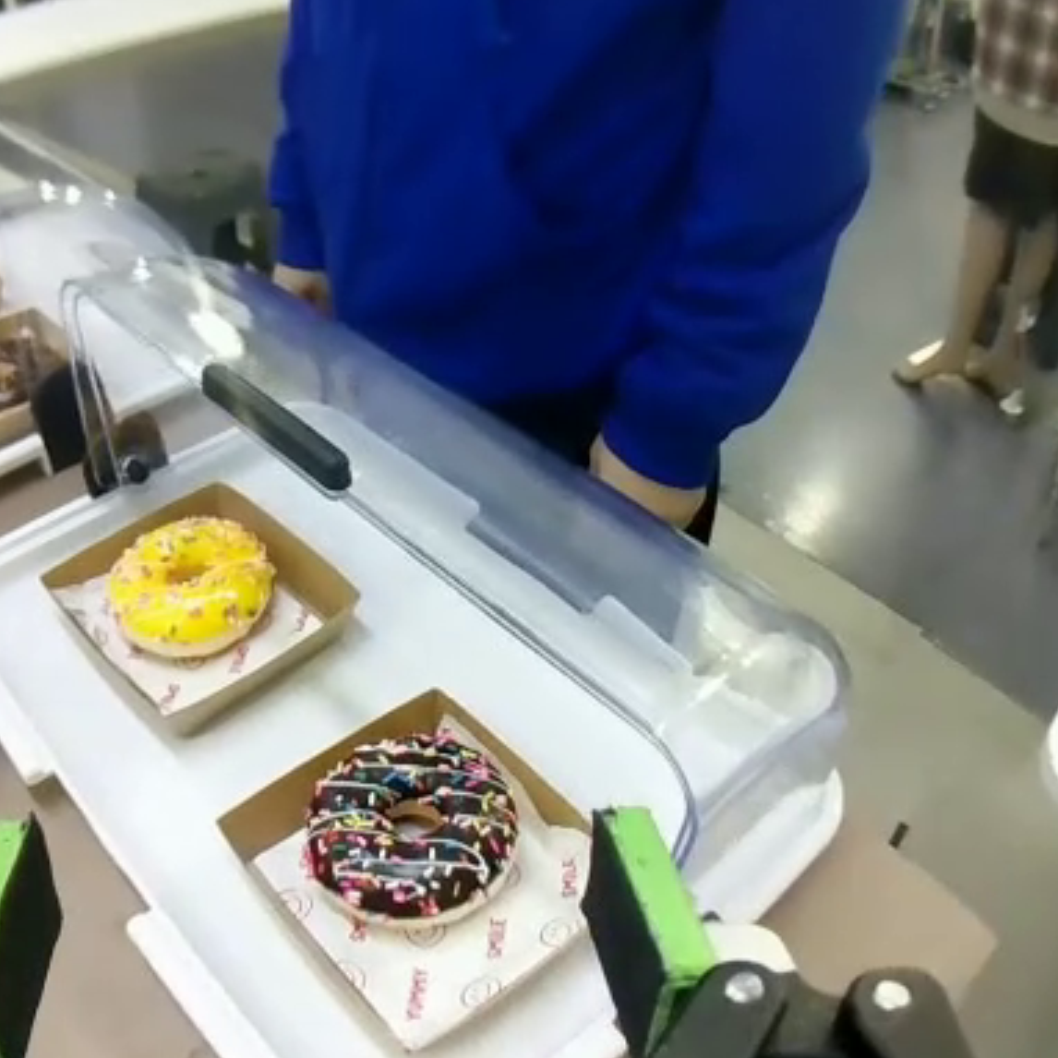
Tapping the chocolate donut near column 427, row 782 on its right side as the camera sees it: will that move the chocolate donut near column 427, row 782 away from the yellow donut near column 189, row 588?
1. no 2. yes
1.
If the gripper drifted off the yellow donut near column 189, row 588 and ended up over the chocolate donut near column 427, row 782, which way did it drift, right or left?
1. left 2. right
2.
